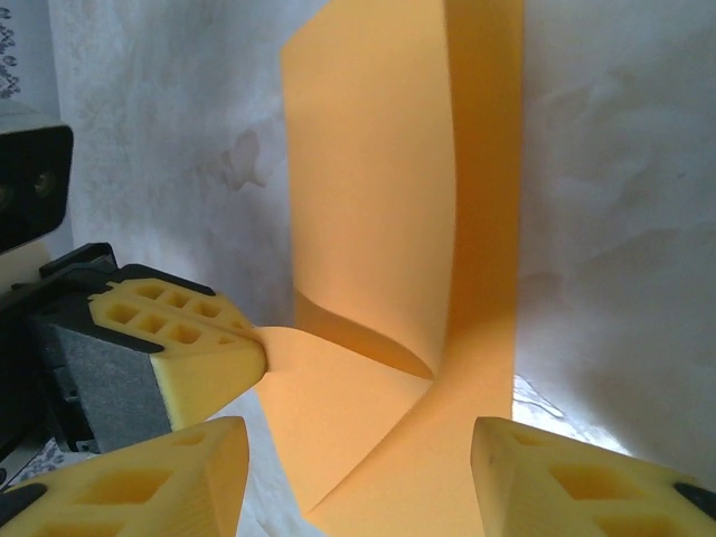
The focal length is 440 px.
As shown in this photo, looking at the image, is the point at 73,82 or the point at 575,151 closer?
the point at 575,151

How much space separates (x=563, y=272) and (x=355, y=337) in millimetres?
79

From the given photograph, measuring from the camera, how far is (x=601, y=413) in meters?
0.10

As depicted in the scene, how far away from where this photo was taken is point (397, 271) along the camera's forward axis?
0.14 meters

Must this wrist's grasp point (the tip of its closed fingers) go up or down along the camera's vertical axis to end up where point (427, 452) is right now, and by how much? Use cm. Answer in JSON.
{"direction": "down", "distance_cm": 2.1}

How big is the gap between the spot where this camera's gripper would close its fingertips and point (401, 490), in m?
0.07

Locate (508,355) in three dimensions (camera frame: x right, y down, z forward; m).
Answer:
(0.038, 0.021, 0.112)

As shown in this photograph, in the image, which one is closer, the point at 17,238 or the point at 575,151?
the point at 575,151

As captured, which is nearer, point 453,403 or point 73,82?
point 453,403

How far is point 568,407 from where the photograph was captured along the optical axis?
10.2 cm

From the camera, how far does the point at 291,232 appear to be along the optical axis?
7.20 inches

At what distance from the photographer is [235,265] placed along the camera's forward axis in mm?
226

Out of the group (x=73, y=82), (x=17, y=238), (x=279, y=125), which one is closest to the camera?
(x=17, y=238)

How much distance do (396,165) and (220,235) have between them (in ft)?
0.44

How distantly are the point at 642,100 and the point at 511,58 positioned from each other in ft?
0.10

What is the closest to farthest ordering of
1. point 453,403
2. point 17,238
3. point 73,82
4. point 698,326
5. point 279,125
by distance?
point 698,326 → point 453,403 → point 17,238 → point 279,125 → point 73,82

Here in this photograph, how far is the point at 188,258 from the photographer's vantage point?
0.28 m

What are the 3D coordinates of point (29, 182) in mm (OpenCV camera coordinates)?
(-111, -31, 147)

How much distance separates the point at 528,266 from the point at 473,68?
5.2 centimetres

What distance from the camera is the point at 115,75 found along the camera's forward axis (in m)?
0.36

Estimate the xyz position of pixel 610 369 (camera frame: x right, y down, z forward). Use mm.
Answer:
(54, 21, 94)

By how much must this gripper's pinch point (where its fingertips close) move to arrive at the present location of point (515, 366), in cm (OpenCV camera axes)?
(3.9, -1.2, 1.8)

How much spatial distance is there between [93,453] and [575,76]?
0.21m

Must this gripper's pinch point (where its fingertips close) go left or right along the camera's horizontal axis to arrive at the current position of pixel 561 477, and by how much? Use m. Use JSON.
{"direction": "right", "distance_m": 0.032}

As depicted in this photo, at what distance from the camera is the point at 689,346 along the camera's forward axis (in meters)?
0.08

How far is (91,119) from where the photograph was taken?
1.447 feet
